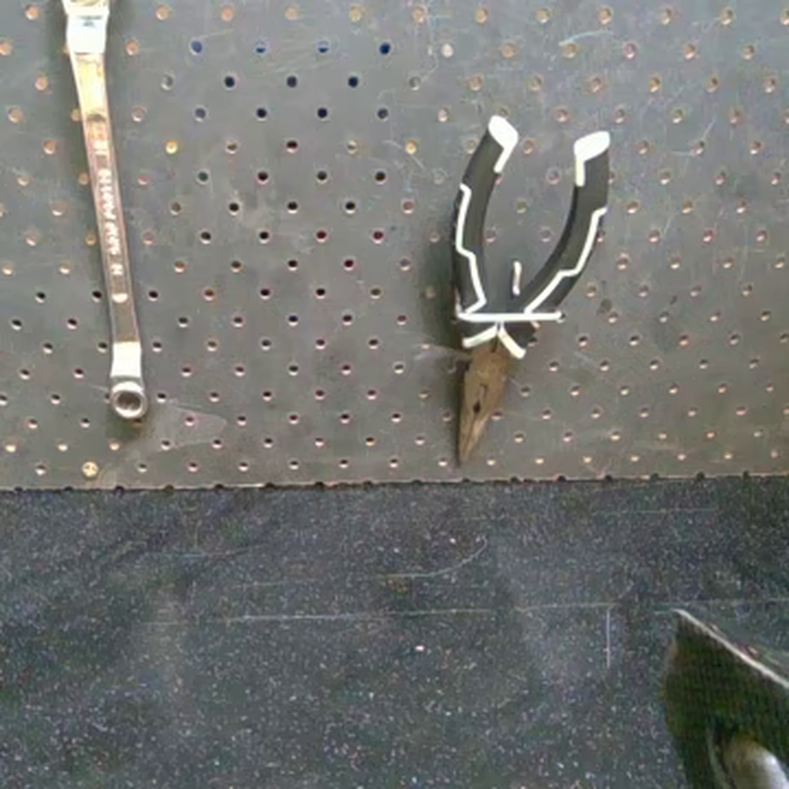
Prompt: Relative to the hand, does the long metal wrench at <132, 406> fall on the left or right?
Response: left

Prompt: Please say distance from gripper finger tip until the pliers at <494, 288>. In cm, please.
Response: roughly 26.9 cm

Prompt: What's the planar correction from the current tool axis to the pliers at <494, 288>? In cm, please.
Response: 7.4 cm to the right, 3.0 cm down

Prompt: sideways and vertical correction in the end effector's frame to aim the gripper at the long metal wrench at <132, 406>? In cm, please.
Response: 9.9 cm to the left, 8.8 cm down

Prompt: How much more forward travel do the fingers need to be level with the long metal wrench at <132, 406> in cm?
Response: roughly 23.7 cm

